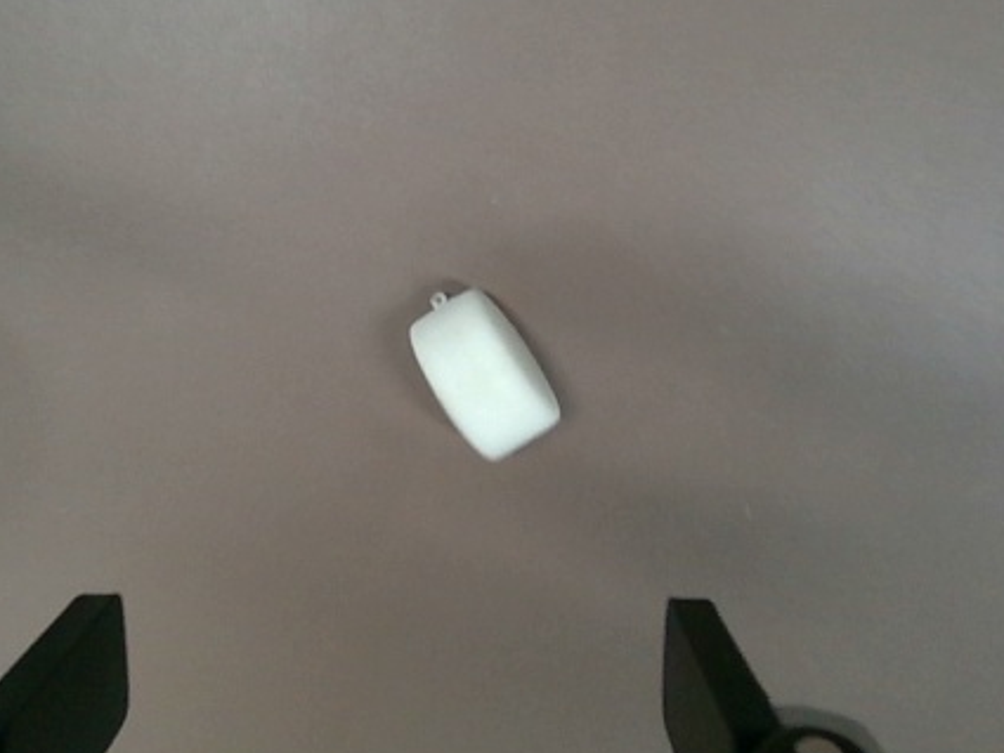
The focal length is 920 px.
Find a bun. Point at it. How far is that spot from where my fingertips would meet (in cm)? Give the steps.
Where the fingertips would meet: at (394, 651), depth ≈ 16.4 cm
Bun: at (485, 374), depth ≈ 34.2 cm
Forward = object depth − fingertip depth = 34.2 − 16.4 = 17.8 cm
Right of the fingertips ≈ 2.3 cm
Down from the fingertips ≈ -3.7 cm
Straight-line distance = √(forward² + right² + down²) = √(17.8² + 2.3² + (-3.7)²) = 18.3 cm
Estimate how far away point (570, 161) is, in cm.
36.4
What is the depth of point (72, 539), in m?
0.398
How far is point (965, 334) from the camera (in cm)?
37.5
